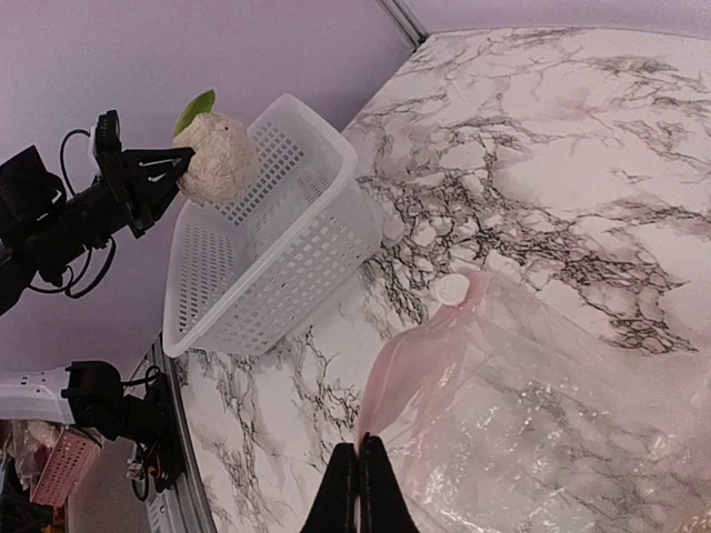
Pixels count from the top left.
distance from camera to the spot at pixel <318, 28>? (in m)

0.577 m

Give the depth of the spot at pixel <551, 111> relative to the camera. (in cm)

31.9 cm

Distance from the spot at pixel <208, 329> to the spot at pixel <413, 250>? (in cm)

19.7 cm

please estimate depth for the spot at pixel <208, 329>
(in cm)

31.1 cm

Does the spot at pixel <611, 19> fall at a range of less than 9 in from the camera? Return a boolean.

False

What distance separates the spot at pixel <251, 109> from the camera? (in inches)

23.0 in

